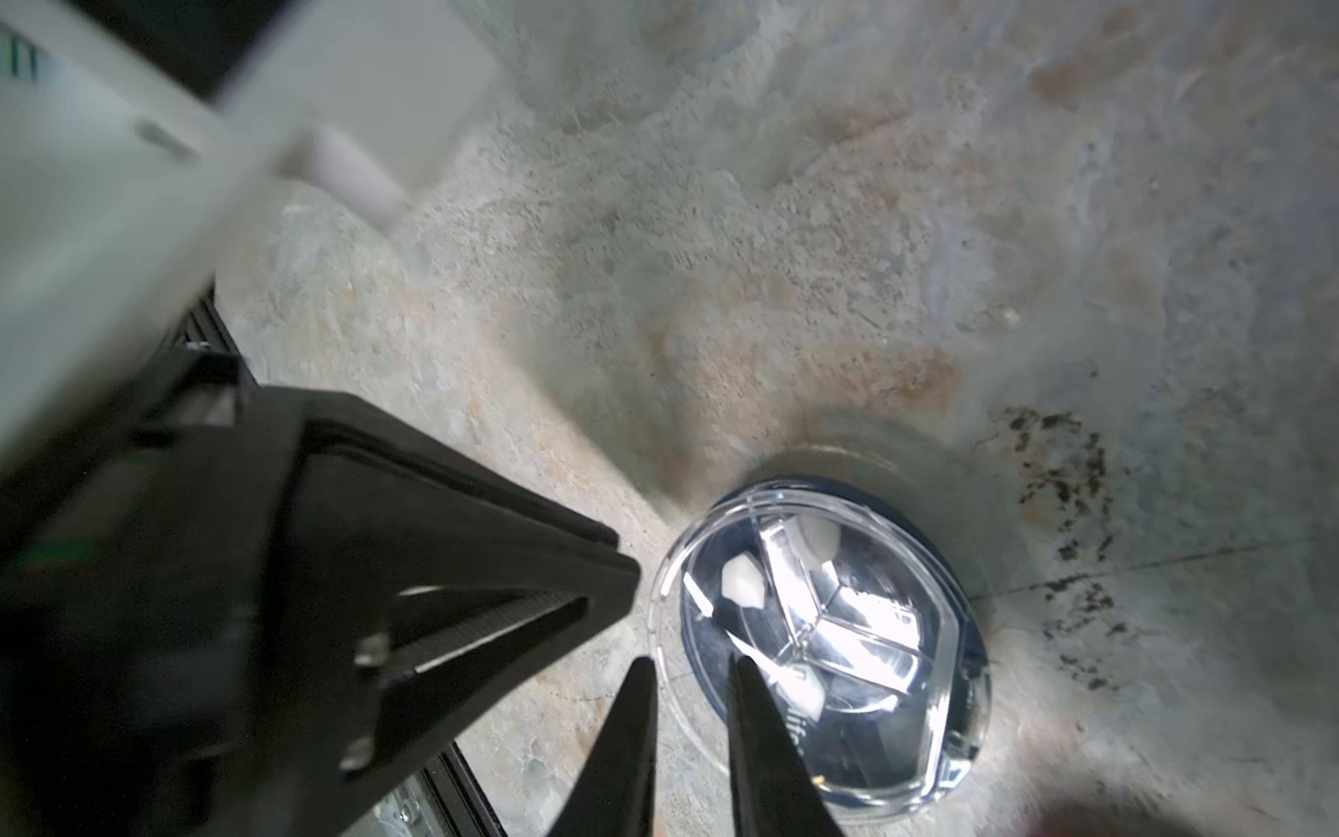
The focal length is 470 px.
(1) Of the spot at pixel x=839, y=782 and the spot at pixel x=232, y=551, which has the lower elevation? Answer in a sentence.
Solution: The spot at pixel x=839, y=782 is lower.
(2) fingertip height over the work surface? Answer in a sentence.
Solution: I'd estimate 4.9 cm.
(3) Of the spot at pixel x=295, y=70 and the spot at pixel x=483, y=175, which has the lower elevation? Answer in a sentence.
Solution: The spot at pixel x=483, y=175 is lower.
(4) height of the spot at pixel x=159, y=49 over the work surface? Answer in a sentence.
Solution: It's 10.6 cm up.
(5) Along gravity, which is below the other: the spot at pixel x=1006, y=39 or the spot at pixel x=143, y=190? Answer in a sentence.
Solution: It's the spot at pixel x=1006, y=39.
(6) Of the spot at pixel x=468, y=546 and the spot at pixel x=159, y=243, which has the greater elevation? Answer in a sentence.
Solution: It's the spot at pixel x=159, y=243.
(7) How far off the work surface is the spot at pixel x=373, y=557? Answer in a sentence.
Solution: Its height is 9.0 cm.
